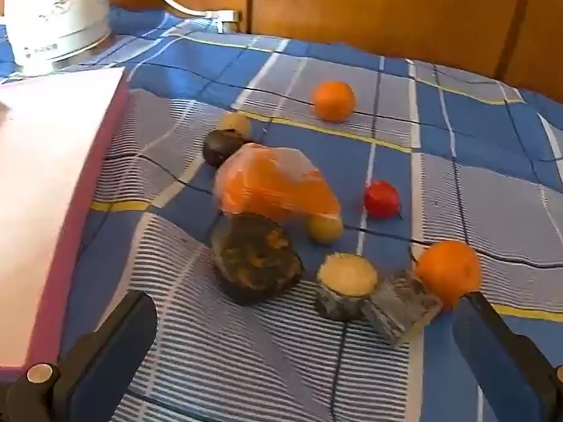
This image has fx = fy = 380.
How wide must the gripper open to fit around the orange seen at [333, 99]? I need it in cm. Digits only.
3.9
What is the true 3D distance from the red fruit seen at [381, 199] to the pink-edged tray seen at [8, 177]? I need it in cm. Digits only.
29.7
Quick one: depth of the orange seen at [333, 99]? I need it in cm. Digits only.
33.8
What's the depth to the pink-edged tray seen at [8, 177]? I need it in cm. Digits only.
24.3
How far back from the lens is the red fruit seen at [381, 199]? I need it in cm. Digits only.
25.8
